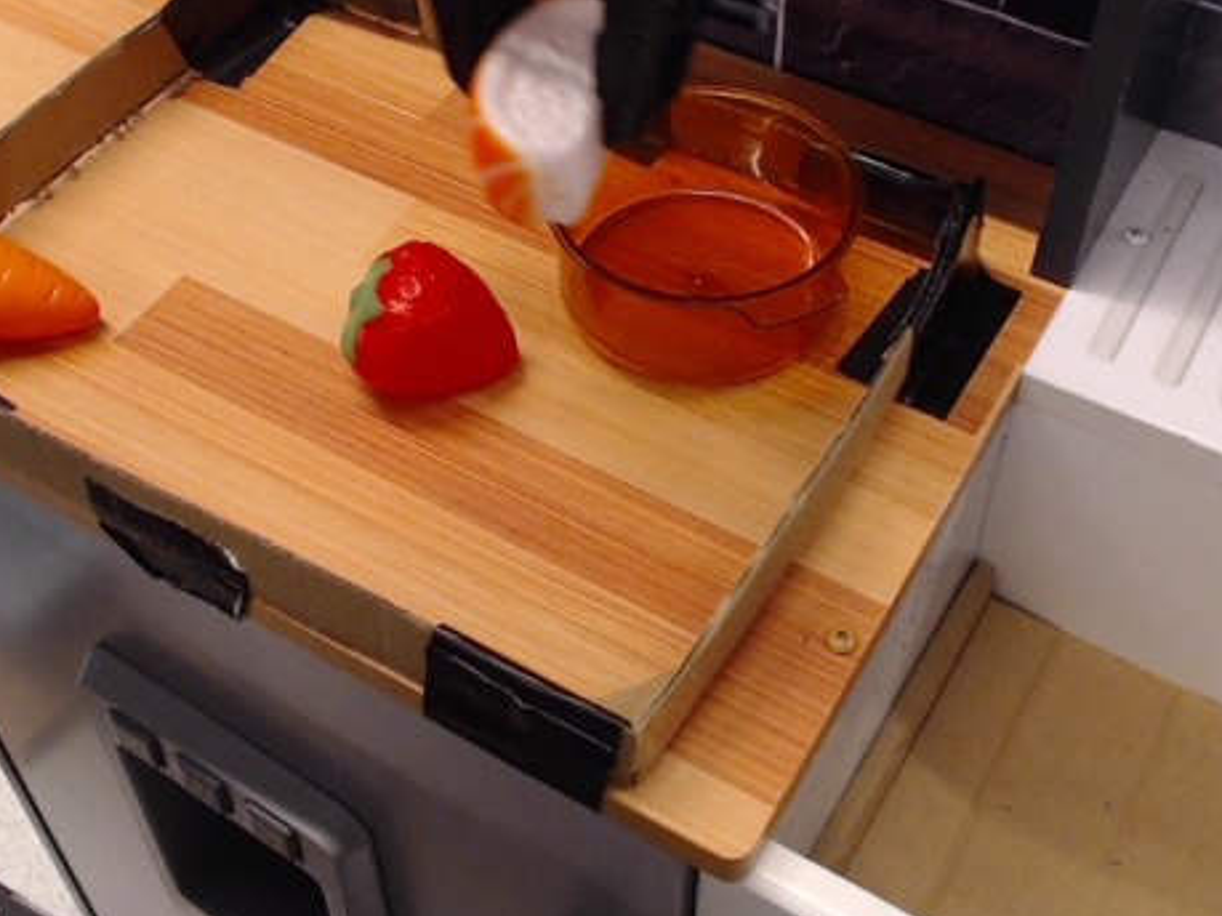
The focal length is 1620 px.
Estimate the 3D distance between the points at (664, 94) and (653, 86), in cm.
2.8
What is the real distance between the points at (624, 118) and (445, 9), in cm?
5.0
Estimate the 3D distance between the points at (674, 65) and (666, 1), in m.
0.039
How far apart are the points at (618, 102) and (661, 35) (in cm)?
2.3
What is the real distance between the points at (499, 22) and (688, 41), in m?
0.048
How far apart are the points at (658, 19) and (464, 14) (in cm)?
5.2
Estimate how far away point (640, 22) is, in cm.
35.8
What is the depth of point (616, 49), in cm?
36.6
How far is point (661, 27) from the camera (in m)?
0.358
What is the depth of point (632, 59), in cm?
36.5
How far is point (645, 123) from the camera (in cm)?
37.9
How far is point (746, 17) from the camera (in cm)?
35.5
